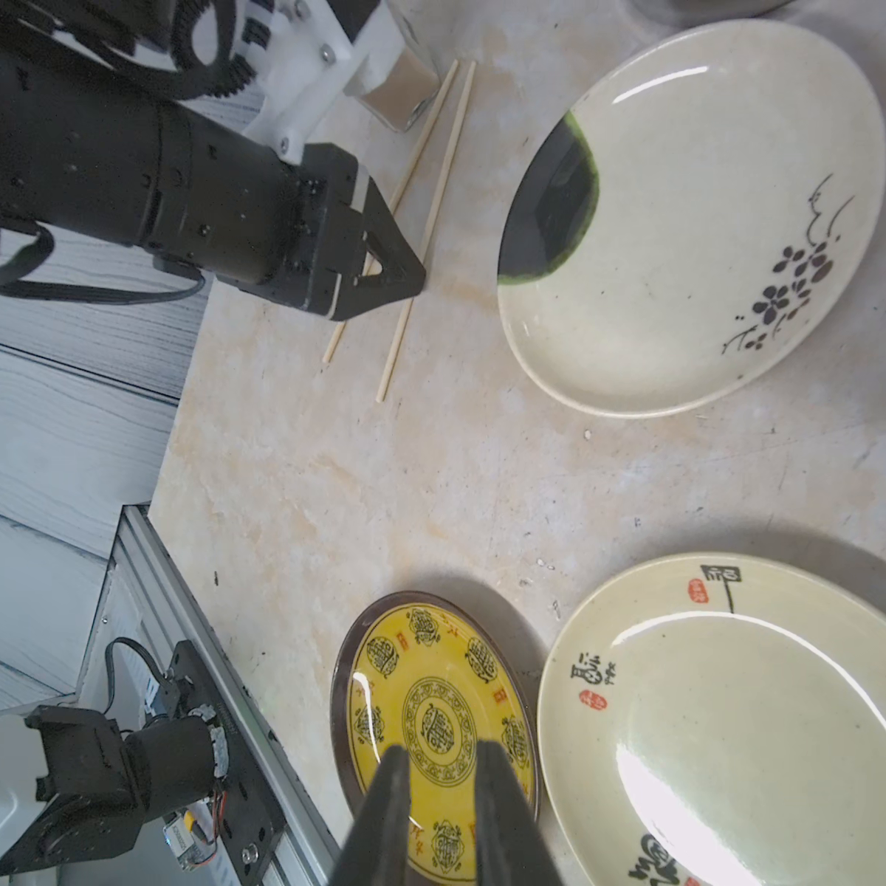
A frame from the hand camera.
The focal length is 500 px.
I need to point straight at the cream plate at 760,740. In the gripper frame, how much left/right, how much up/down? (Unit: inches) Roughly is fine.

You'd move 5 inches right and 3 inches down.

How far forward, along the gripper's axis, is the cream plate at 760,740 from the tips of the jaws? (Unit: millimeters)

About 65 millimeters along the axis.

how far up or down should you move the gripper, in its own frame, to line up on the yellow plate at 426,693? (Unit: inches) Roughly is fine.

Go 6 inches down.

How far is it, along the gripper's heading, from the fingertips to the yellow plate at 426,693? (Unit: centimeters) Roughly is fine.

14 centimeters along the approach axis.

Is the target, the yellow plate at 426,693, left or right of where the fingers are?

Should be left.

